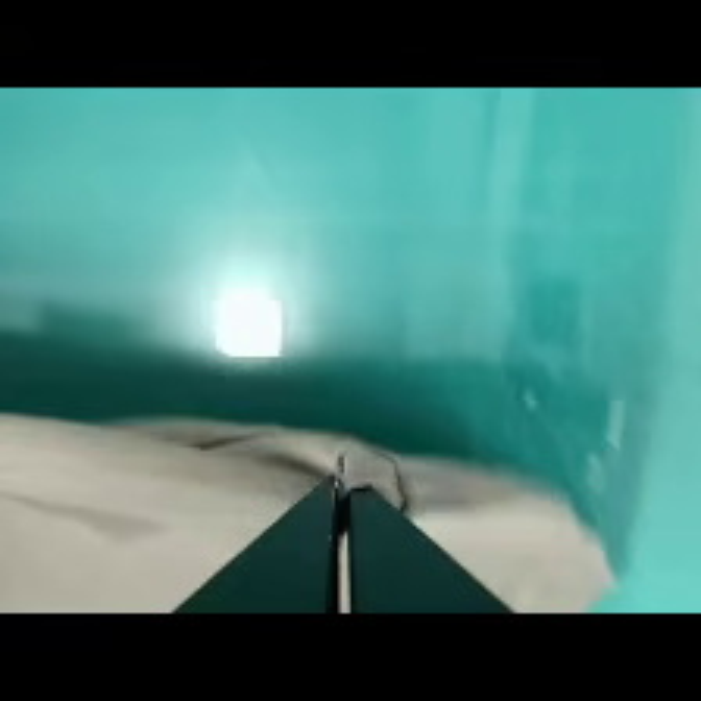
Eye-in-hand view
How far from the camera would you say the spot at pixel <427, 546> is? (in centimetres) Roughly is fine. 13
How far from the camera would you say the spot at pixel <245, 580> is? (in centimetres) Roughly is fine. 11
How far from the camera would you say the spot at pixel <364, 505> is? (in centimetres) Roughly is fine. 15
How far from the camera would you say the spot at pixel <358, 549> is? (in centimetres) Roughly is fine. 13
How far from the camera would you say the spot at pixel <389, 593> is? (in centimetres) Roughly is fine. 12
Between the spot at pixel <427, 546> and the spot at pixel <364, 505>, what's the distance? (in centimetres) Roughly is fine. 2
